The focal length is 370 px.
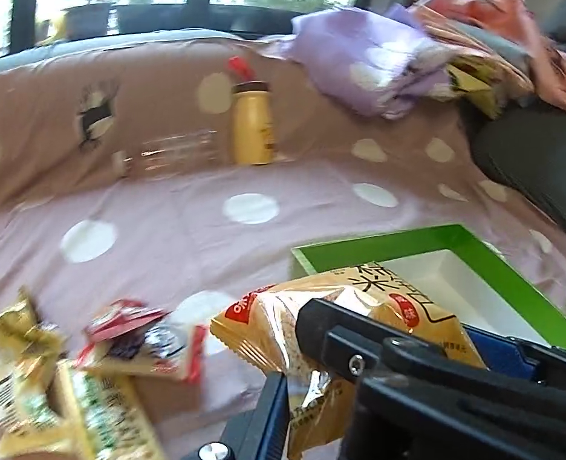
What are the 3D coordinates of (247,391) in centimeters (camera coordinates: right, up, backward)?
(-2.9, -11.8, -25.6)

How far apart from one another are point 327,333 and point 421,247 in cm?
29.4

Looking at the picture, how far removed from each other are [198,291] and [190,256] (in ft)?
0.172

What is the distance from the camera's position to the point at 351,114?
0.668m

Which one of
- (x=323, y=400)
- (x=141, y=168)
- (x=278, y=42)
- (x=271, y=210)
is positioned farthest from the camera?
(x=278, y=42)

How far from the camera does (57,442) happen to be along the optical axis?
18.1 cm

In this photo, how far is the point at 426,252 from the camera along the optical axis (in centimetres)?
36.8

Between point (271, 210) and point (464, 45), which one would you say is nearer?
point (271, 210)

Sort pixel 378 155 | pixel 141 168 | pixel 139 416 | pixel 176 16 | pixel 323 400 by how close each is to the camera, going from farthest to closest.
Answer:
pixel 176 16
pixel 378 155
pixel 141 168
pixel 139 416
pixel 323 400

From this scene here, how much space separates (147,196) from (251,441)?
44.2cm

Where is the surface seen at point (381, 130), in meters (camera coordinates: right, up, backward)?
(0.190, 0.204, -0.714)

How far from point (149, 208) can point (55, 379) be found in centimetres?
26.1

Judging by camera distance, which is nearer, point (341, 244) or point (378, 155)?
point (341, 244)

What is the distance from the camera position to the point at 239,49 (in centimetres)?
60.5

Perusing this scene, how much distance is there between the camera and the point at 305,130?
2.126 feet

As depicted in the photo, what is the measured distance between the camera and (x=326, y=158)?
647 millimetres

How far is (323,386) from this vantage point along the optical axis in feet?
0.349

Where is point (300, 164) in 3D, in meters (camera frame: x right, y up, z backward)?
(0.027, 0.109, -0.606)

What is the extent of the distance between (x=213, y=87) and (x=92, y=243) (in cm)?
32.9

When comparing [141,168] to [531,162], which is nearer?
[141,168]

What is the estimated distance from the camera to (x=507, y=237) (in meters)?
0.538

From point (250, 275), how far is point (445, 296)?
205mm

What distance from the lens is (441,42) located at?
65.2cm
